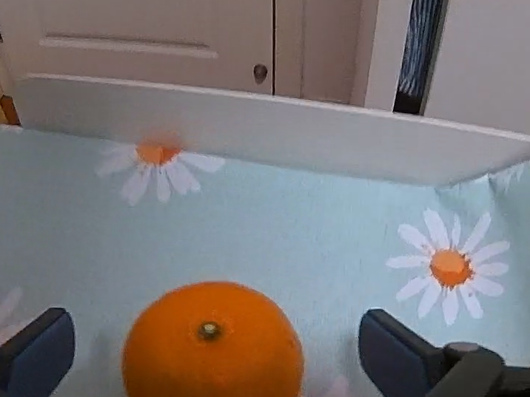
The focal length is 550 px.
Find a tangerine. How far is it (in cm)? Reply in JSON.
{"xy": [211, 358], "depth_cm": 15.4}
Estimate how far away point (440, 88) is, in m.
0.288
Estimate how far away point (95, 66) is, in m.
1.417
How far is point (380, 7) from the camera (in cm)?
26.5
